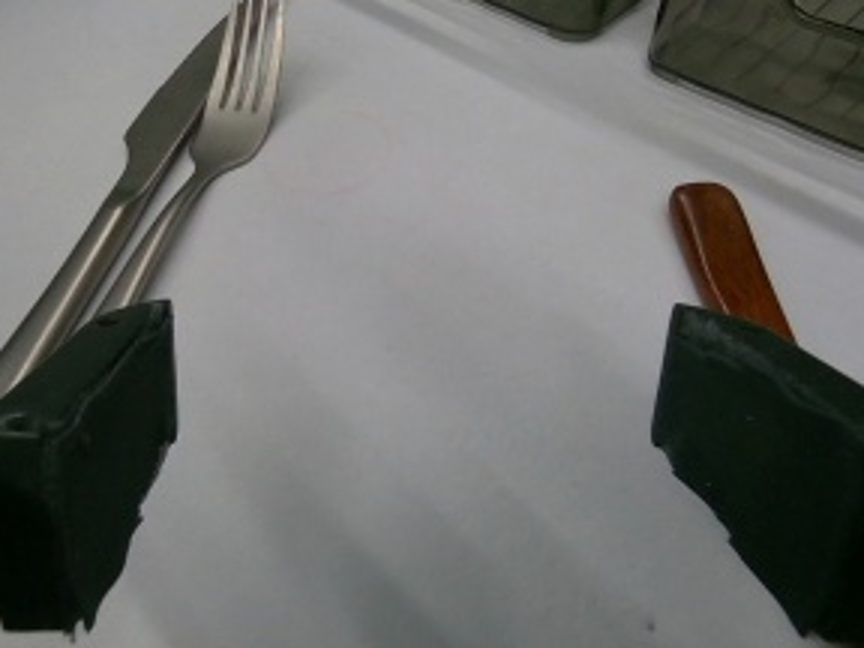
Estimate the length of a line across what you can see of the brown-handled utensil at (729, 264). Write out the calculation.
Actual size ~ 1.6 cm
Opposite edges: (697, 278), (761, 252)
Size in pixels = sqrt((761 - 697)**2 + (278 - 252)**2) = 69 px
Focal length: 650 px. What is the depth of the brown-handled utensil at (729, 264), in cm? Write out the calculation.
Depth = focal length * actual size / size in pixels = 650 * 1.6 / 69 = 15.1 cm
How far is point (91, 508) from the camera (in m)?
0.067
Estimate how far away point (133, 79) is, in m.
0.235
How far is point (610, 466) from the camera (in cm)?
13.0
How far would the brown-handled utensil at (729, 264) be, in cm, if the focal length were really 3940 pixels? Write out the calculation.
Depth = focal length * actual size / size in pixels = 3940 * 1.6 / 69 = 91.4 cm
